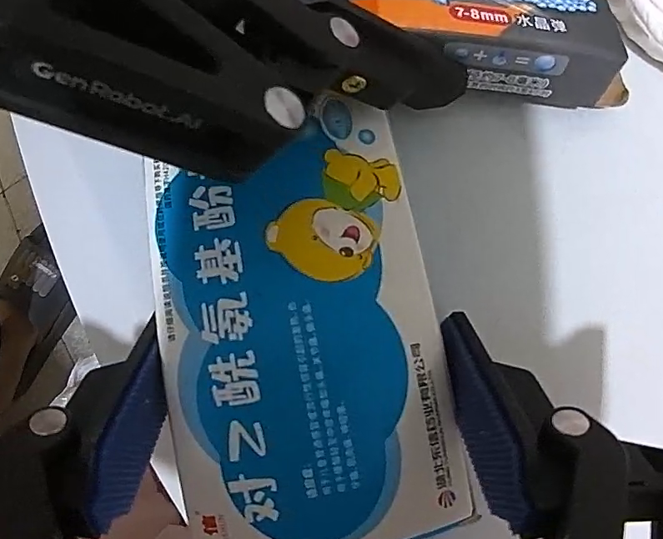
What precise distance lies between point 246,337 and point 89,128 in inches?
2.02

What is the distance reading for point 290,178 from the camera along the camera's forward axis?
4.36 inches

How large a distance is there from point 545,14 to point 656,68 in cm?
7.8

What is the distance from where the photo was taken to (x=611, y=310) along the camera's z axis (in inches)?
5.23

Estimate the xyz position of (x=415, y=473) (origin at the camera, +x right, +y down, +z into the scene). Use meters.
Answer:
(0.017, 0.042, 0.099)

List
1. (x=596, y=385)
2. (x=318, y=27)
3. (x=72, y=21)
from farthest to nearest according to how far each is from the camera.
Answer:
1. (x=596, y=385)
2. (x=318, y=27)
3. (x=72, y=21)

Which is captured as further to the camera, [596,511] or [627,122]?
[627,122]

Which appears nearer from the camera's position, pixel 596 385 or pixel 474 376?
pixel 474 376

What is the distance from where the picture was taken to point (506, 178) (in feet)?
0.461

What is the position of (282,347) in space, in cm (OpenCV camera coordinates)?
(-1.0, 1.6, 10.2)

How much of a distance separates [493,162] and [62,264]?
0.422 ft

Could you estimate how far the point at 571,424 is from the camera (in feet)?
0.254

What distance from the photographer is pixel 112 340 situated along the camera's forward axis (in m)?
0.129

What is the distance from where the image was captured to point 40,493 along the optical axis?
0.197 feet

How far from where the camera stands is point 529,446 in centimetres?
7.6

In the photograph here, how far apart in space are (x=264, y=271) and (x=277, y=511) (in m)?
0.050

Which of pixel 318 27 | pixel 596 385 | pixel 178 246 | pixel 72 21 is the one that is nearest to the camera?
pixel 72 21

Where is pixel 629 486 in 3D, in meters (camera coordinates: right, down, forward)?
(0.049, 0.038, 0.070)

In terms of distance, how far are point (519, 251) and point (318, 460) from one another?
79 mm

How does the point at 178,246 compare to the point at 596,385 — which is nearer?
the point at 178,246

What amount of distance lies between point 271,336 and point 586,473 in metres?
0.064

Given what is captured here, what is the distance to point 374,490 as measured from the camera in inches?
3.81

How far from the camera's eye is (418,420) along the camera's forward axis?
0.333ft
